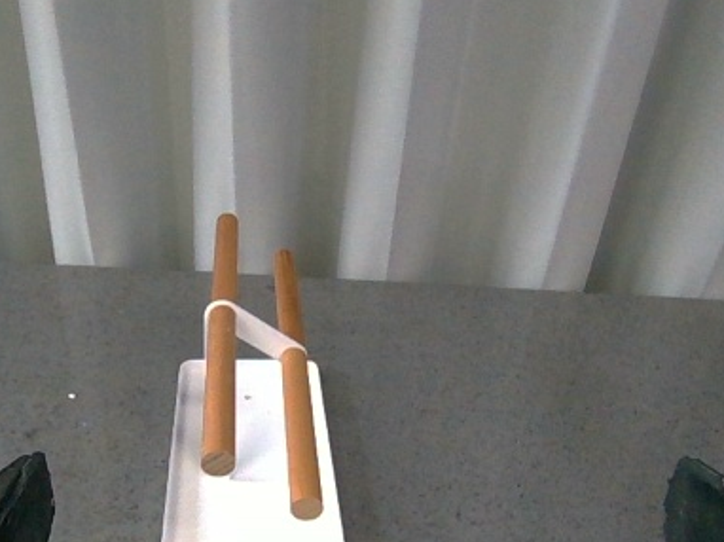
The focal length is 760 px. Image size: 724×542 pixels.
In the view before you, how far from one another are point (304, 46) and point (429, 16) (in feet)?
0.343

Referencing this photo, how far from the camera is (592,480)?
0.523m

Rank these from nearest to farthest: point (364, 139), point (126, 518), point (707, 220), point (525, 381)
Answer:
point (126, 518)
point (525, 381)
point (364, 139)
point (707, 220)

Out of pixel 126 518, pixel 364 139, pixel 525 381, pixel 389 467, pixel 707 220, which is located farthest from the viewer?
pixel 707 220

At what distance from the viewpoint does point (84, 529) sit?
428 millimetres

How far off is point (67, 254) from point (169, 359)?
0.197 meters

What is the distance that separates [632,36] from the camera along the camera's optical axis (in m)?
0.649

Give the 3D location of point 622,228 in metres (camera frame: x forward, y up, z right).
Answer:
(0.781, 0.041, 0.255)

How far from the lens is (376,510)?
472 mm

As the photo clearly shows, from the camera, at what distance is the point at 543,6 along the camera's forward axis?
65.6 centimetres

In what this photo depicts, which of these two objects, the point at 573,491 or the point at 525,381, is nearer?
the point at 573,491

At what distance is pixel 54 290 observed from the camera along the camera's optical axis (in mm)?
673

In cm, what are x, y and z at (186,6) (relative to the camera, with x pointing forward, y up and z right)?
(63.0, 21.8, -14.5)

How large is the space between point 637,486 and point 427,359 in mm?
189

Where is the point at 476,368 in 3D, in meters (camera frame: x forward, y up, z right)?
(0.630, -0.081, 0.093)

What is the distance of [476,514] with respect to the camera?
1.573 feet

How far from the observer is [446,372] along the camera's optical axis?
622mm

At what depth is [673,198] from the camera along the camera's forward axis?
747mm

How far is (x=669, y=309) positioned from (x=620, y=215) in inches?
4.04

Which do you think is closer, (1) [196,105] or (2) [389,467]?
(2) [389,467]

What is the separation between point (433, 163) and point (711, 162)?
24.8 cm

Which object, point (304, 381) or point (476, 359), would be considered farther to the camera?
point (476, 359)

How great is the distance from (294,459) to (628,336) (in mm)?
448
